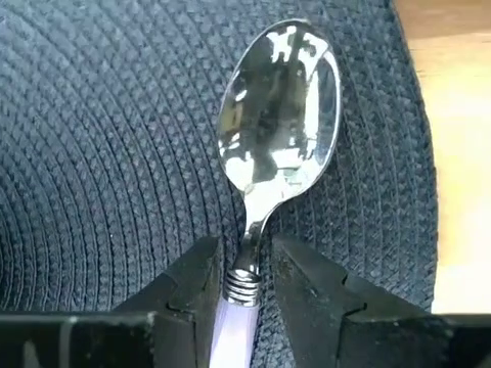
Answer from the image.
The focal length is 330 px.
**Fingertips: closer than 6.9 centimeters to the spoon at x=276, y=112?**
yes

